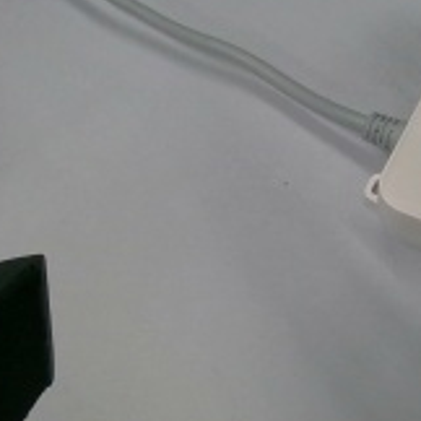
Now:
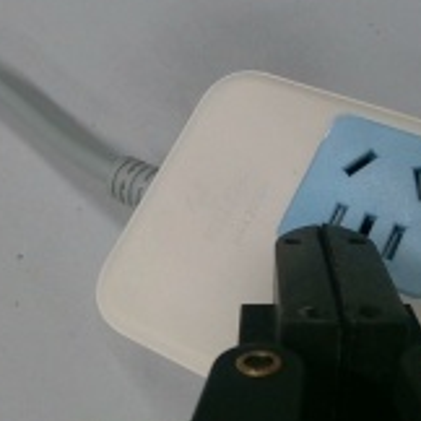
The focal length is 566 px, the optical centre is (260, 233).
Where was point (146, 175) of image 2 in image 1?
[393, 123]
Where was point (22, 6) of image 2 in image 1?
[259, 17]
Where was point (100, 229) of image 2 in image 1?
[343, 166]
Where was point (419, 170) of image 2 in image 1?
out of view
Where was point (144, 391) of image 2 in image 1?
[389, 265]
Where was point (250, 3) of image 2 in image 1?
out of view
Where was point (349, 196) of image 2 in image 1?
out of view
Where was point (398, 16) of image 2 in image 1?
out of view
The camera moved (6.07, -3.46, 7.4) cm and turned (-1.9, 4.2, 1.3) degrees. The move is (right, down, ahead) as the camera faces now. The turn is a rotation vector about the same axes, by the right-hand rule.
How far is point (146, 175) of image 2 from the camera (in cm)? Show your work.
Match in image 1: (393, 123)
Lens distortion: small
Corrected for the turn = (393, 123) rotated by (1.9, -4.2, -1.3) degrees = (348, 103)
Parallax in x = 348 - 146 = 202 px
Pixels from centre = 348 - 260 = 88 px
Depth = (focal length · move right - pixels from centre · move ahead) / parallax = (566 · 6.07 - 88 · 7.4) / 202 = (3435.62 - 651.2) / 202 = 2784.42 / 202 = 13.8 cm
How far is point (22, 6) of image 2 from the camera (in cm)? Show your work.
Match in image 1: (259, 17)
Lens distortion: small
Corrected for the turn = (259, 17) rotated by (1.9, -4.2, -1.3) degrees = (212, -5)
Parallax in x = 212 - 22 = 190 px
Pixels from centre = 212 - 260 = -48 px
Depth = (focal length · move right - pixels from centre · move ahead) / parallax = (566 · 6.07 - (-48) · 7.4) / 190 = (3435.62 - (-355.2)) / 190 = 3790.82 / 190 = 20.0 cm
